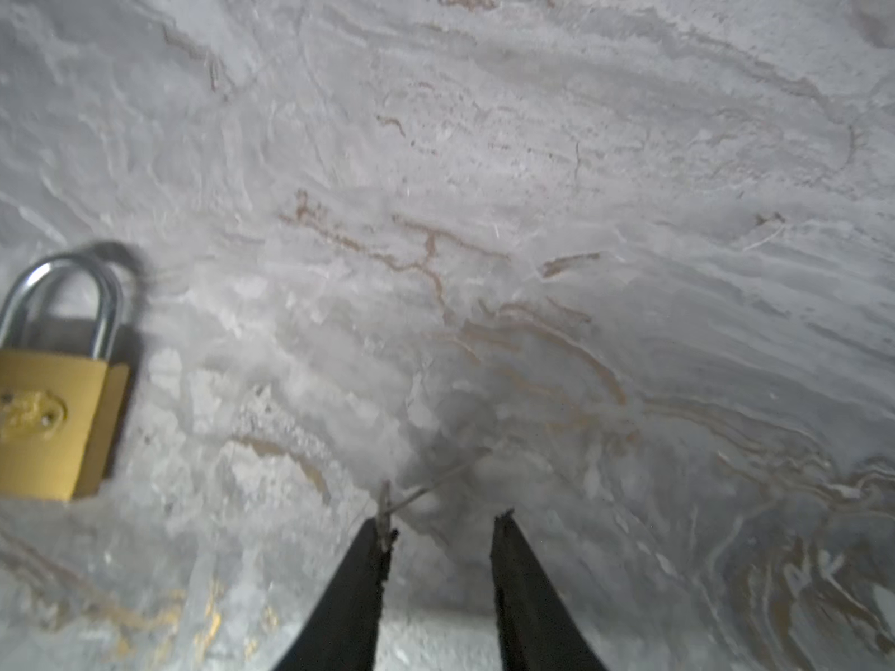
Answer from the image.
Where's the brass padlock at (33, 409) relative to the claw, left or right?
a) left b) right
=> a) left
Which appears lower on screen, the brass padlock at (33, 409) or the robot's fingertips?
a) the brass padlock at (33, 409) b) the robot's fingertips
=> b) the robot's fingertips
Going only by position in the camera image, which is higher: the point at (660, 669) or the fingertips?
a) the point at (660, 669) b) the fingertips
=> b) the fingertips
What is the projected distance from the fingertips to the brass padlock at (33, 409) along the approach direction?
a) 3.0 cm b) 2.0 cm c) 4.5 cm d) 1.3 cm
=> a) 3.0 cm
